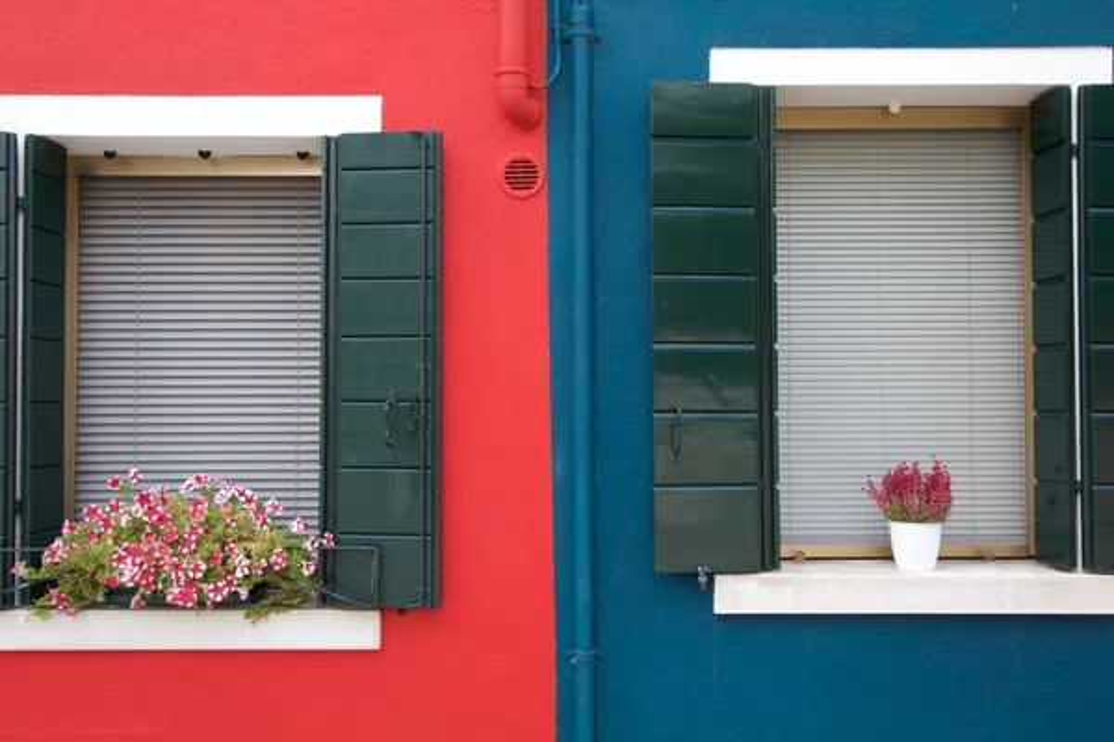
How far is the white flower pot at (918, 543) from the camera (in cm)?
378.7
